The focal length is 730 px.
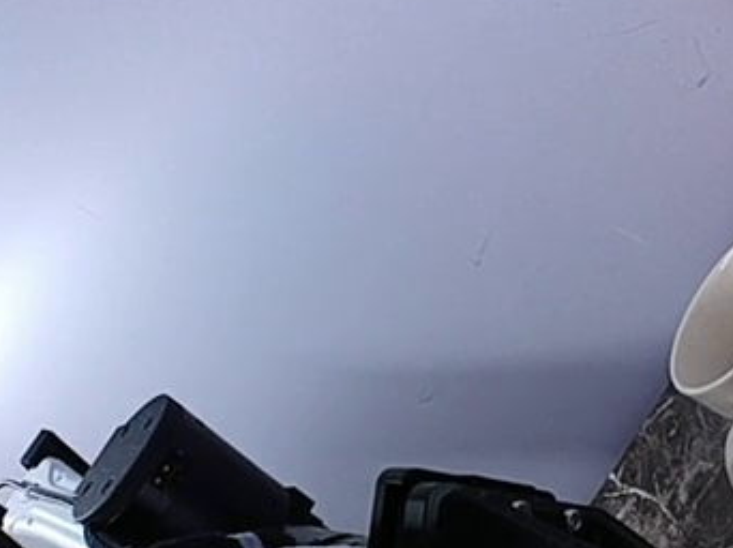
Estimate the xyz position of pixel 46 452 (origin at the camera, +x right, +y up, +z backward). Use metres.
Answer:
(-0.246, -0.130, -0.513)

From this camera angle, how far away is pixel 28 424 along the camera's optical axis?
73.7cm

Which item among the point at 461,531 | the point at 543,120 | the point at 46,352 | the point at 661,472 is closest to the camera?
the point at 461,531

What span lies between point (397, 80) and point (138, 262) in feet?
1.02

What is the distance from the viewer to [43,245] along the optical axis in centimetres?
72.4

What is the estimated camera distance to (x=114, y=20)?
0.71 meters

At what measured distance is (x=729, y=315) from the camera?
1.080 feet

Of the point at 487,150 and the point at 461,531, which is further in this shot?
the point at 487,150

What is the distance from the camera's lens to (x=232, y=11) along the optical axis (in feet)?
2.30

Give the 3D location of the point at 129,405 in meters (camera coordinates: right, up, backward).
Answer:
(-0.247, -0.132, -0.727)

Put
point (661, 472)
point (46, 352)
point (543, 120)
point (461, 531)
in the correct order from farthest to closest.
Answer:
point (46, 352) > point (543, 120) > point (661, 472) > point (461, 531)

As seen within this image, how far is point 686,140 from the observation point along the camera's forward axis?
2.211 feet

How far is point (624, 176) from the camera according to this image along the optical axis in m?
0.68

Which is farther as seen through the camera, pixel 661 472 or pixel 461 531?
pixel 661 472

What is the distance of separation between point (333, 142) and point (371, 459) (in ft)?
1.02

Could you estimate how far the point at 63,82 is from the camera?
71.4 cm

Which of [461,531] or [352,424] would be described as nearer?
[461,531]

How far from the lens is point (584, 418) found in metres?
0.69

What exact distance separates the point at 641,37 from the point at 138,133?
0.51 m

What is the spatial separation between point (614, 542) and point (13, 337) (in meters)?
0.71

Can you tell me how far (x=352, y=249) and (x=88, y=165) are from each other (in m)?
0.29

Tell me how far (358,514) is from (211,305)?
0.26 m

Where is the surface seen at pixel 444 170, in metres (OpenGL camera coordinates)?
(0.074, 0.099, -0.694)
